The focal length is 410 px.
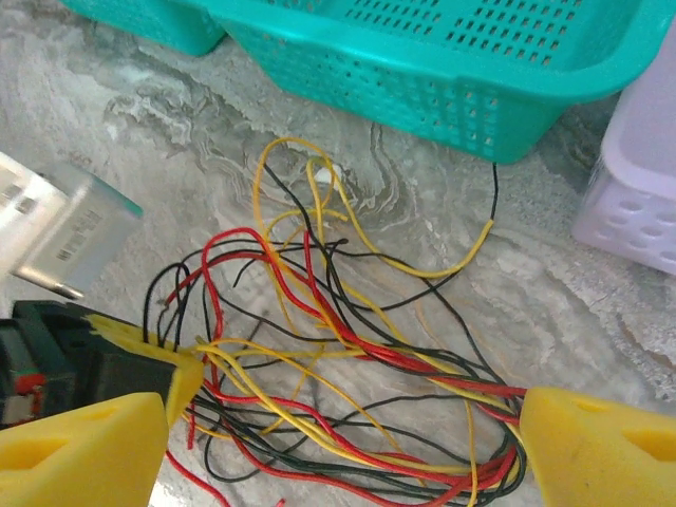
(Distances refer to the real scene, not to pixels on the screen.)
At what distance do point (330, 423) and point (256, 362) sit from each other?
56mm

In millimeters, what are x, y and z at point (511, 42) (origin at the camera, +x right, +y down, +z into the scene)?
(124, -152, 294)

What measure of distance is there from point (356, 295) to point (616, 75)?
16.0cm

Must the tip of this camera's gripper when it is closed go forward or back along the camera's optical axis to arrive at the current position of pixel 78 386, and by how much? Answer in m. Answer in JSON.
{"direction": "forward", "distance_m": 0.063}

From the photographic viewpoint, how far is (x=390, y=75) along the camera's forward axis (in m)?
0.211

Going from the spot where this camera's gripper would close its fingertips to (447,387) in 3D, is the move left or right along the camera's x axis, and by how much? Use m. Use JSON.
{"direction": "right", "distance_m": 0.053}

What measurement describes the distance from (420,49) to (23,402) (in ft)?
0.632

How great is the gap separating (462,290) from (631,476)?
176 mm

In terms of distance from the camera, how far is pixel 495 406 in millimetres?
198

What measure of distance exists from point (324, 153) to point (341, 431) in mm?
181

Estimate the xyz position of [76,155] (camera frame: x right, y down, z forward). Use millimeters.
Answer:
(-219, -82, 341)

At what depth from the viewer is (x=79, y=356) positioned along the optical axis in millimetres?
158

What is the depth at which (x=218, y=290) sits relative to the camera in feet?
0.867

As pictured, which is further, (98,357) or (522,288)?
(522,288)

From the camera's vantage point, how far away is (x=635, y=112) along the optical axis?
0.174 metres

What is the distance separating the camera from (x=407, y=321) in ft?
0.767

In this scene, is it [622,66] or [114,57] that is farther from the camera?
[114,57]

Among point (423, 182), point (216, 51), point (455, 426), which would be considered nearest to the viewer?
point (455, 426)

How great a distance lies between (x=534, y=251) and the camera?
0.235 metres

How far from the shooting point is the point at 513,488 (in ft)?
0.618

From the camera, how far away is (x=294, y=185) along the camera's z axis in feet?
0.939

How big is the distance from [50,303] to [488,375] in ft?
0.700

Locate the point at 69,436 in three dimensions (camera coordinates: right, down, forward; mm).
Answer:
(-47, 32, 71)

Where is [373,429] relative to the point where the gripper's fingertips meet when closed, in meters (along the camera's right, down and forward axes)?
(0.017, 0.056, 0.122)

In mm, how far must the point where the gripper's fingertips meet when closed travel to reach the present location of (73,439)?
52

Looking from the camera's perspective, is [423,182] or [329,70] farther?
[423,182]

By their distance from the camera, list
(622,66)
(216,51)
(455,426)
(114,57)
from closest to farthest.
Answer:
(622,66)
(455,426)
(216,51)
(114,57)
